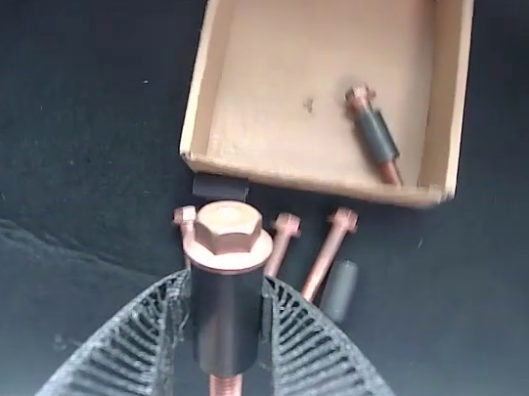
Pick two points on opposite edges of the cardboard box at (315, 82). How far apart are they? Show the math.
True span ≈ 16.1 cm
Opposite edges: (194, 70), (464, 98)
Span in the image = sqrt((464 - 194)^2 + (98 - 70)^2) = 271 px
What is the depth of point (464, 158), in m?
0.294
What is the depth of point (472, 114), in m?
0.299
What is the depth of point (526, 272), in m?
0.278
